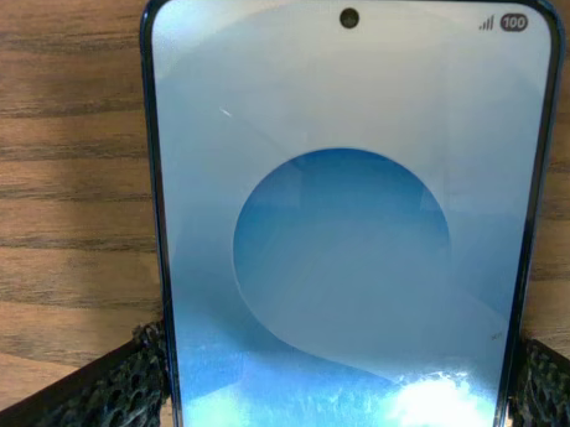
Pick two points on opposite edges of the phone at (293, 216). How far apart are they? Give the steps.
True size ≈ 7.6 cm
Edges: (156, 216), (534, 216)
Size in the image = 534 - 156 = 378 px
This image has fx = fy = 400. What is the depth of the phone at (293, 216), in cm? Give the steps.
Distance from the camera = focal length · true size / size in the image = 400 · 7.6 / 378 = 8.0 cm
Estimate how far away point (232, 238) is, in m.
0.081
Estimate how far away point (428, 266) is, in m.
0.082
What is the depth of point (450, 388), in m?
0.089
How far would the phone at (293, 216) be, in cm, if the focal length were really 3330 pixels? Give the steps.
Distance from the camera = focal length · true size / size in the image = 3330 · 7.6 / 378 = 67.0 cm
